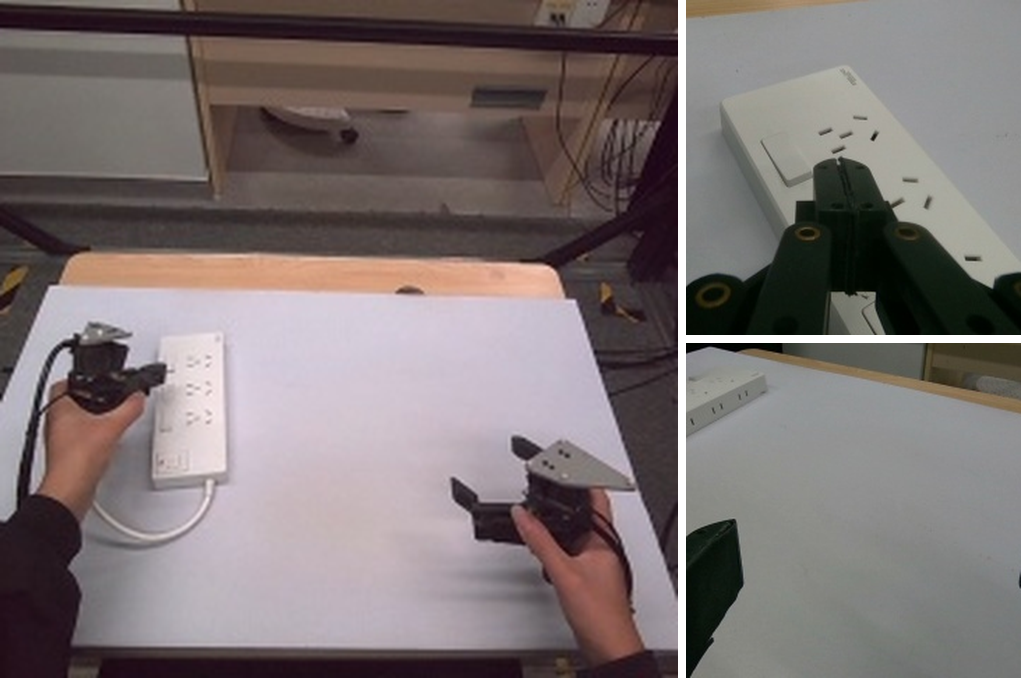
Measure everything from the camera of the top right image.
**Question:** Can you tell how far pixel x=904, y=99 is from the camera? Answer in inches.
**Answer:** Approximately 8.9 inches.

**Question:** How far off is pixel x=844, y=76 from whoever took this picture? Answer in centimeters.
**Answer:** Approximately 18.6 centimeters.

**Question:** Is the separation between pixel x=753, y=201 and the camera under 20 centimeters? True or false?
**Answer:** True.

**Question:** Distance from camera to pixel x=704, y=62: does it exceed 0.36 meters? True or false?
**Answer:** False.

